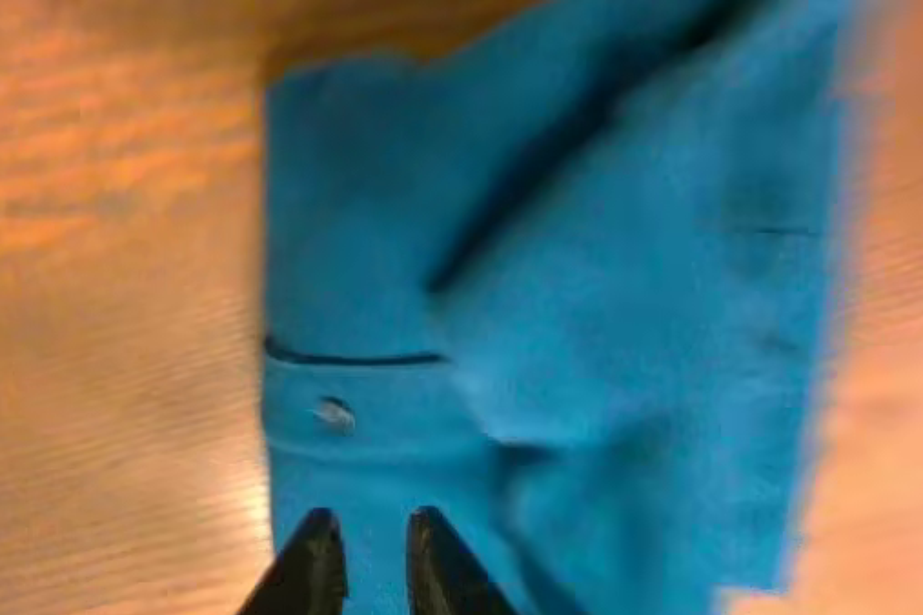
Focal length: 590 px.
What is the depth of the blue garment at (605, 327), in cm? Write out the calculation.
Physical size ≈ 23.0 cm
Endpoints: (268, 327), (820, 327)
Apparent size = 820 − 268 = 552 px
Distance = focal length × physical size / apparent size = 590 × 23.0 / 552 = 24.6 cm
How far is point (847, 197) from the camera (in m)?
0.24
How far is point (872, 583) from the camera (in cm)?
27.6
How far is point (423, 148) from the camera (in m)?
0.23
